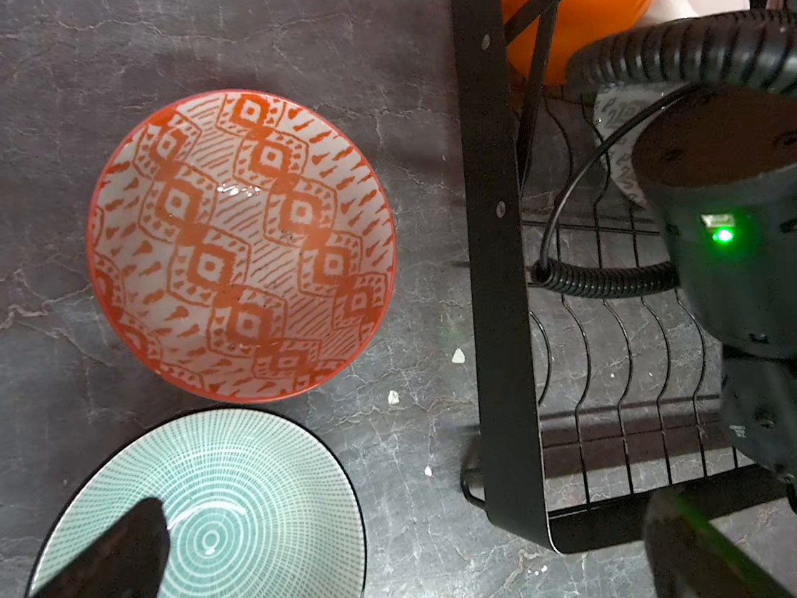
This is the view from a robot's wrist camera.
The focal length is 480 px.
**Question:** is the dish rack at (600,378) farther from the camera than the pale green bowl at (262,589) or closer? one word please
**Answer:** farther

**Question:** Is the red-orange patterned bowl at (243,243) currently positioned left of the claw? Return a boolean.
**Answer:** true

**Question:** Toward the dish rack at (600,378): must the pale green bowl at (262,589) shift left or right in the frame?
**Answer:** right

